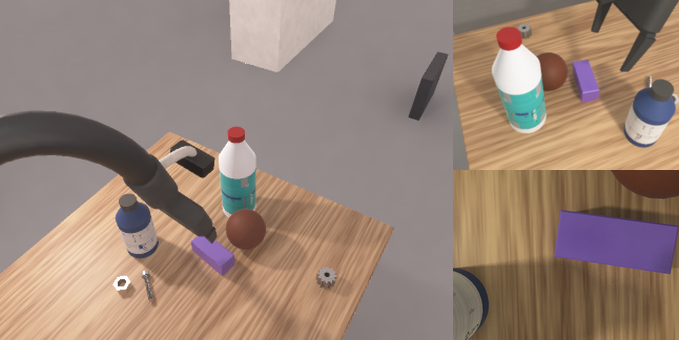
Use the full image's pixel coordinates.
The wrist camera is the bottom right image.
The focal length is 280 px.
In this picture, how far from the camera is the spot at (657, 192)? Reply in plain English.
Approximately 0.171 m.
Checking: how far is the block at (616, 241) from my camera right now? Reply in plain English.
Depth: 0.189 m.
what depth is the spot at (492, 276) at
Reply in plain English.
Roughly 0.229 m from the viewpoint.
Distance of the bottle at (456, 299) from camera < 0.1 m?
No.
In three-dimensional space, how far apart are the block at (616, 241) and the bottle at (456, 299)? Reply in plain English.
Somewhere around 0.114 m.
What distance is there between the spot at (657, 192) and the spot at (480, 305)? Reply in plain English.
Just about 0.150 m.
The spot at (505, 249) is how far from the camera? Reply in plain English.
Close to 0.227 m.
